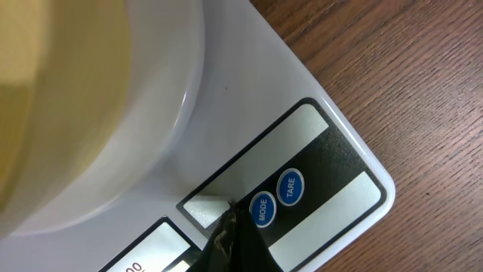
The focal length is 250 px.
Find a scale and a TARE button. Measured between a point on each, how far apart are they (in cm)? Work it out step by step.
Scale: pixel (304, 174), depth ≈ 9.8 cm
TARE button: pixel (290, 185), depth ≈ 9.8 cm
Offset across the image ≈ 0.7 cm
Depth offset = 9.8 - 9.8 = 0.0 cm
Straight-line distance = √(offset across the image² + depth offset²) = √(0.7² + 0.0²) = 0.7 cm
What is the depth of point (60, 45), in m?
0.08
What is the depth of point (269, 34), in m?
0.09
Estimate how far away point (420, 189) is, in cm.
11.5
